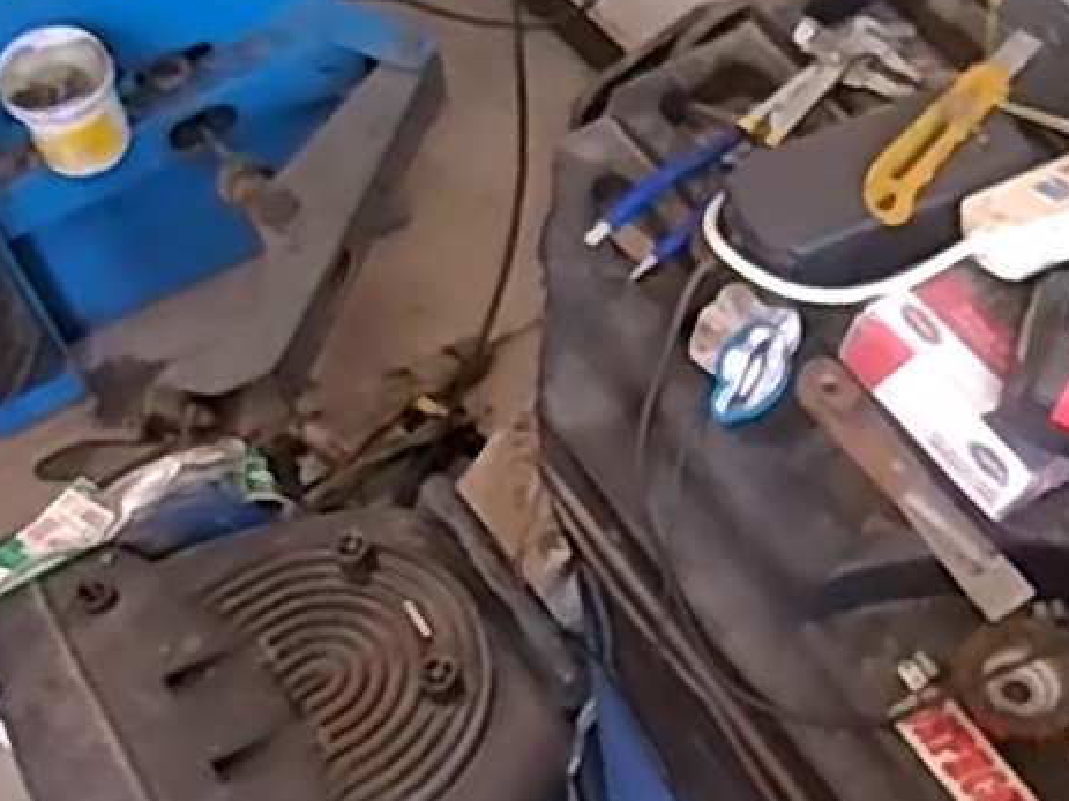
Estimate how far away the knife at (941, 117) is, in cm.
85.6
